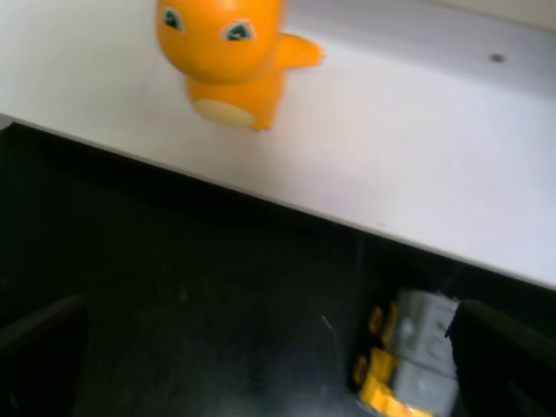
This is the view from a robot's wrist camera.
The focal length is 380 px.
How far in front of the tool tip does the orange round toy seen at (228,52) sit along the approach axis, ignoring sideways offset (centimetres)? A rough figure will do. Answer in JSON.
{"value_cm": 12}
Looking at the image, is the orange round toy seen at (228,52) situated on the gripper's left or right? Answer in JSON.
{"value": "left"}
